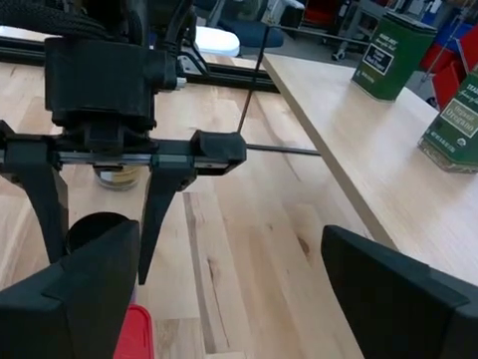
Which side of the lid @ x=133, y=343 needs a block so the green-lidded jar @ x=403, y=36 can't slide sideways into it, left or right, from the camera's view?
right
Suppose someone mistakenly exchanged the positions of the green-lidded jar and the lid. Would the lid end up on the right or left of the green-lidded jar from this camera's view?
right
Compared with the lid, does the green-lidded jar need the focus ring turned more toward infinity?
yes
